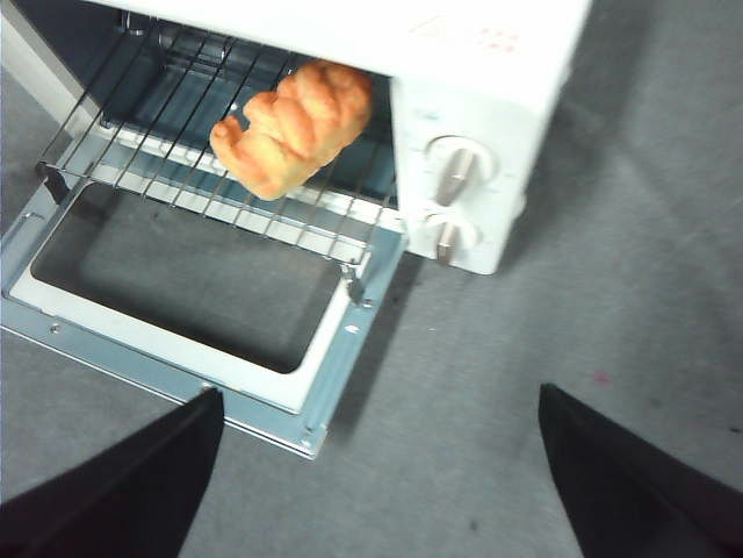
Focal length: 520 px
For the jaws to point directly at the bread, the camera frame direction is up.
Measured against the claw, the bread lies left.
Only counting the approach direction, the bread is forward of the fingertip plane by 9.2 inches.
